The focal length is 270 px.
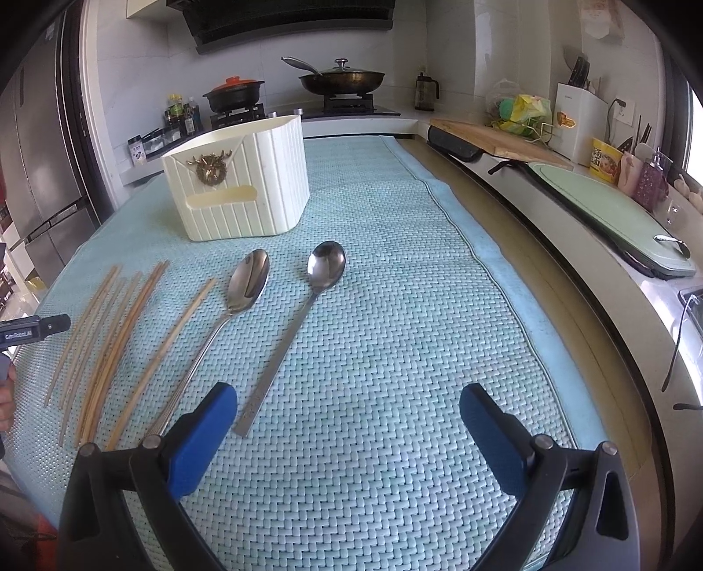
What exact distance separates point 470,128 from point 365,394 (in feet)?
1.977

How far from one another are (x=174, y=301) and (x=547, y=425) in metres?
0.339

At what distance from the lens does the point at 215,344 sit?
7.61 inches

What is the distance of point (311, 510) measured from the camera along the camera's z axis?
0.105m

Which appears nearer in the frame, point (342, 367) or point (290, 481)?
point (290, 481)

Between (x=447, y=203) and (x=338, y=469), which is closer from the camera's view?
(x=338, y=469)

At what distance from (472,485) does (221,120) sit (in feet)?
3.858

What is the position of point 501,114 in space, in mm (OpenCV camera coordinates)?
(471, -548, 629)

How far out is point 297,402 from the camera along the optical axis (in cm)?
15.8

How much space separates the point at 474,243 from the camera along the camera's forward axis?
0.942 feet

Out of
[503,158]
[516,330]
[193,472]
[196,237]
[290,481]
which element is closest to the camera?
[193,472]

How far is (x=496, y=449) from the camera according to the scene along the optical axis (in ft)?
0.231

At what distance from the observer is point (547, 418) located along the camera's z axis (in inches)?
5.26

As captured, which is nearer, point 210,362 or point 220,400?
point 220,400

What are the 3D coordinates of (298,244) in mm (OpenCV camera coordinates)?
(-56, -44, 285)

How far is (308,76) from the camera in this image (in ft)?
2.419

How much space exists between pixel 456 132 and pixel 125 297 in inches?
25.12

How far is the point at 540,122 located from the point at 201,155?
86.6cm

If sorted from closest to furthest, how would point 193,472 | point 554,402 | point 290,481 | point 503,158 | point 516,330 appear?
point 193,472
point 290,481
point 554,402
point 516,330
point 503,158

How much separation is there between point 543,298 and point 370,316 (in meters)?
0.178

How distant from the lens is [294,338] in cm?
19.7

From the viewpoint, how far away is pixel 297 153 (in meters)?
0.293

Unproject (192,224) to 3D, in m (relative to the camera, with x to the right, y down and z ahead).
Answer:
(-0.200, -0.080, 0.293)
